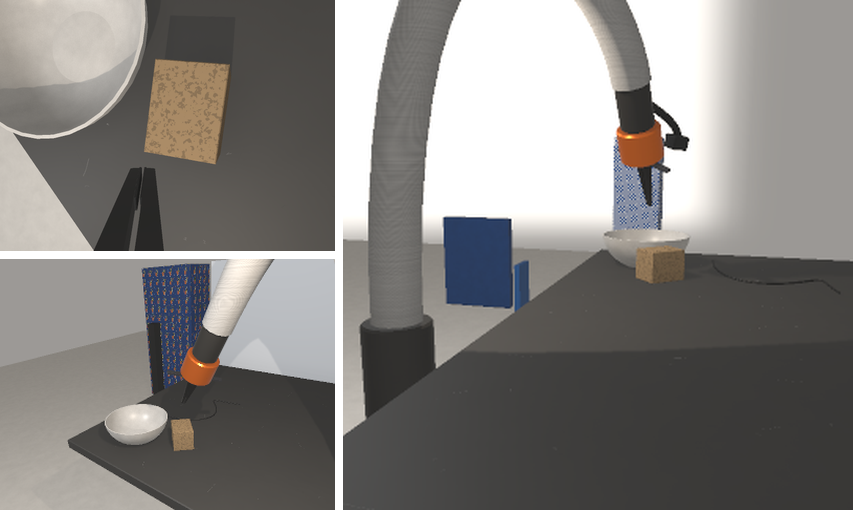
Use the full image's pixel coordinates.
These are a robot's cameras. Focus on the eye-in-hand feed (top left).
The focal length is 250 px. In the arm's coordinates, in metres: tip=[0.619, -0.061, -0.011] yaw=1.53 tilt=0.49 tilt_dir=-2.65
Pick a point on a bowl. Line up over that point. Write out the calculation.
Bowl: at (66, 62)
Going straight down, the gripper lands at: (183, 149)
Offset right in the picture: about -0.139 m
Offset up in the picture: about 0.082 m
Picture right, in the arm's axes = (cos(yaw), sin(yaw)) = (cos(1.53), sin(1.53)) = (0.041, 0.999)
Picture up, in the arm's axes = (-sin(yaw), cos(yaw)) = (-0.999, 0.041)
Move = offset right * picture right + offset up * picture up = -0.139 * (0.041, 0.999) + 0.082 * (-0.999, 0.041) = (-0.088, -0.135) m
Goal = tip + move = (0.619, -0.061) + (-0.088, -0.135) = (0.531, -0.196) m
Length of the move = sqrt((-0.088)^2 + (-0.135)^2) = 0.161 m
Lined up before moving (within 0.02 m)? 0.161 >= 0.02, so no
